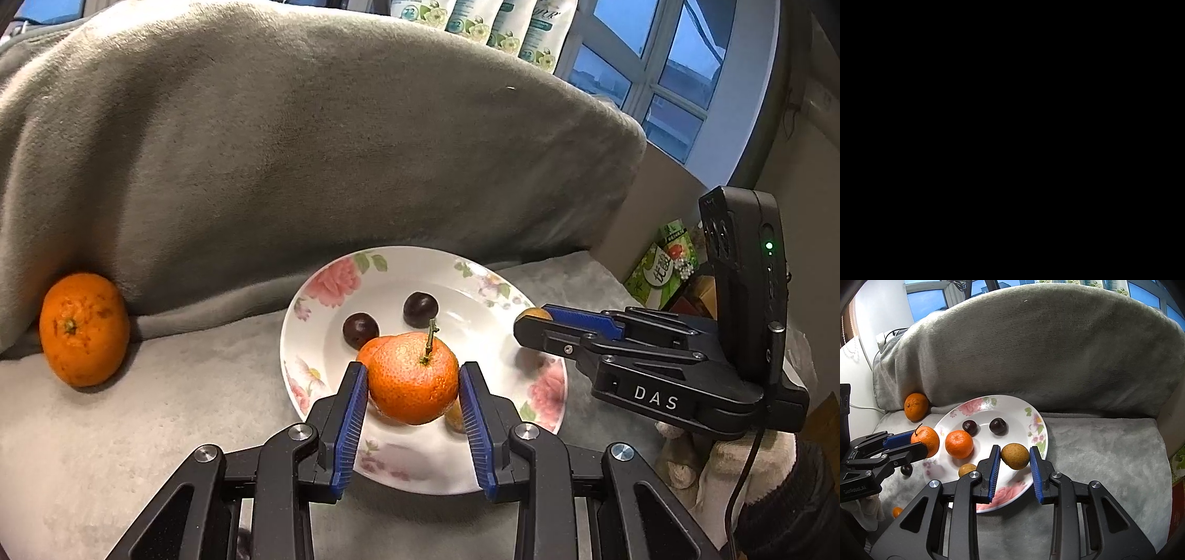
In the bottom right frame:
* **width of the brown-yellow round fruit at column 1015, row 456 in scene:** 27 millimeters.
* **front-most of the dark plum at column 906, row 469, the brown-yellow round fruit at column 1015, row 456:** The brown-yellow round fruit.
* **depth to the tangerine at column 959, row 444:** 160 millimeters.
